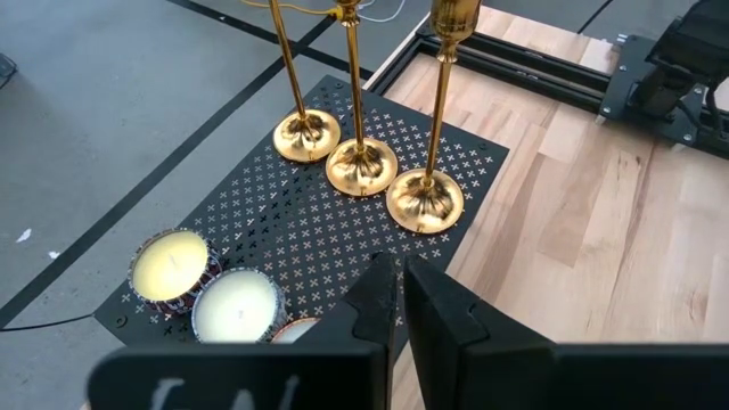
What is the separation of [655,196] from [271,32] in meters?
2.06

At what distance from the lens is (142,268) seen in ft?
0.88

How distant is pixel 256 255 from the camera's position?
1.009ft

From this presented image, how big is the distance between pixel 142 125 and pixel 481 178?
1.82m

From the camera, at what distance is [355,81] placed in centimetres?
26.1

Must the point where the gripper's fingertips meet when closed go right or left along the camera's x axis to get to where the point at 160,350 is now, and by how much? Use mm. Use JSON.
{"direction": "left", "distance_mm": 30}

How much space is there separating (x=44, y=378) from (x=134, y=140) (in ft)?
3.24

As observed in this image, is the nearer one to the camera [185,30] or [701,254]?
[701,254]

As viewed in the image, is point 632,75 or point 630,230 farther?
point 632,75

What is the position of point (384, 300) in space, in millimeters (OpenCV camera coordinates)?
(3, 18, 74)

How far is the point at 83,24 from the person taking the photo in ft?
7.00

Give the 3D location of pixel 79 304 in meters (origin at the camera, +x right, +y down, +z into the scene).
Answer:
(-1.008, 0.336, 1.275)

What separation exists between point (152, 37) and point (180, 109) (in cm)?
66.8

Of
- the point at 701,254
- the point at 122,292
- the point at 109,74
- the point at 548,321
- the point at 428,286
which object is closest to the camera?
the point at 428,286

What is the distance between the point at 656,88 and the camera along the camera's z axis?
19.38 inches

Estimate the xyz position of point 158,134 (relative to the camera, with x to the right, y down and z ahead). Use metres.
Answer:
(-0.953, -0.336, 1.673)

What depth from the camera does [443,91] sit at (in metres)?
0.22

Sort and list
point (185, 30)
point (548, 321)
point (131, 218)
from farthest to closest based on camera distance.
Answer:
point (185, 30) → point (131, 218) → point (548, 321)

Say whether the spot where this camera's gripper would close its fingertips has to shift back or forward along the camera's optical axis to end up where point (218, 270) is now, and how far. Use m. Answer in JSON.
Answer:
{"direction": "forward", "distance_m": 0.164}

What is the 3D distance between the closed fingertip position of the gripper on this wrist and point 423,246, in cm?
20.2

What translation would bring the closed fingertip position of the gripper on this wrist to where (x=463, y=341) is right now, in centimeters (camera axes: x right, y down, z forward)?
(0.5, 0.2, -5.0)

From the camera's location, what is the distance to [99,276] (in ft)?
4.36

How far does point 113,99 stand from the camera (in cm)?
180.9

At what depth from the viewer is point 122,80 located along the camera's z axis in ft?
6.16

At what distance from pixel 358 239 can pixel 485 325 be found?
25.1 centimetres

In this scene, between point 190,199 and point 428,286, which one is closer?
point 428,286

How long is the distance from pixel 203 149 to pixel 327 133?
144.0 centimetres
